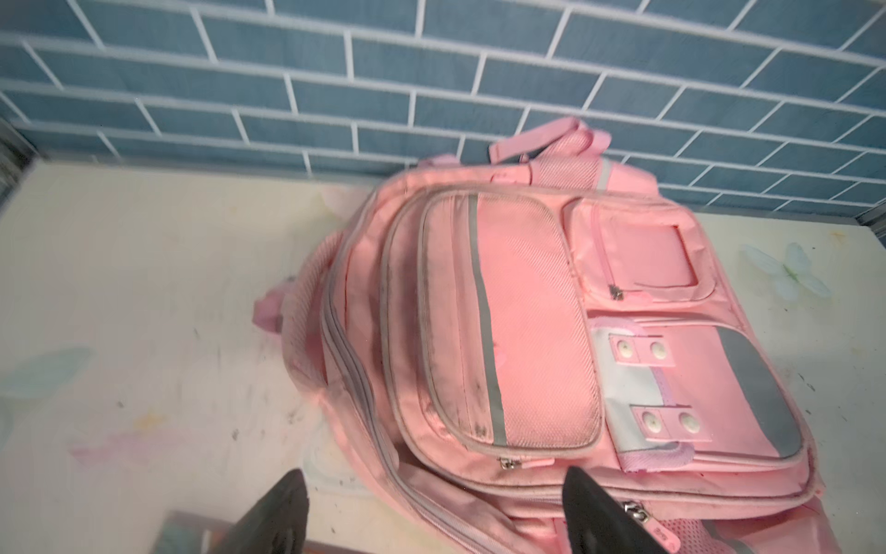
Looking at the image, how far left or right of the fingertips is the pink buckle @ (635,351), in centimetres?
right: 18.6 centimetres

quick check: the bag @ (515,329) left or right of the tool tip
right

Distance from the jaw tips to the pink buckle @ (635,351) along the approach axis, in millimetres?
around 166 millimetres

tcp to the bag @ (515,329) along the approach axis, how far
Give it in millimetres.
around 154 millimetres

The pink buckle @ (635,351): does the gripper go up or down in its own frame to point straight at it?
down

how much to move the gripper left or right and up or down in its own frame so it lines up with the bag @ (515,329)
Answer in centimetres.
right: 7.1 centimetres, down: 4.5 centimetres

